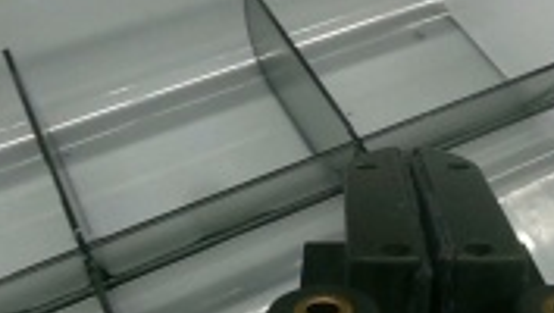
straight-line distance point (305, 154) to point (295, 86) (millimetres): 18
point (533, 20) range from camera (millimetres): 170
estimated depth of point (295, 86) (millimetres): 169
